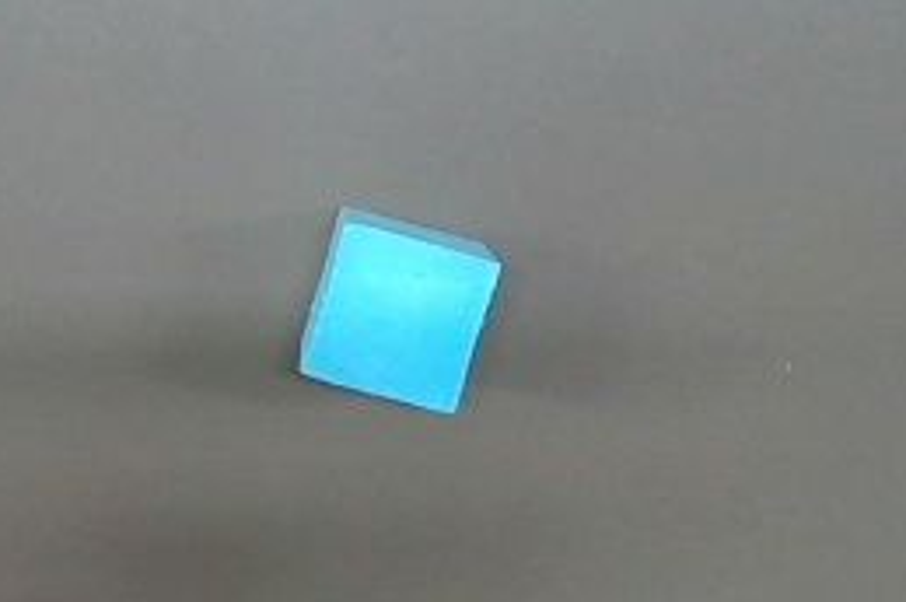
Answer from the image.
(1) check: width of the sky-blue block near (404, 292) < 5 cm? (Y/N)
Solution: N.
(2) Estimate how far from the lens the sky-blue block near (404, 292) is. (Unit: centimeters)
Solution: 50.1 cm.
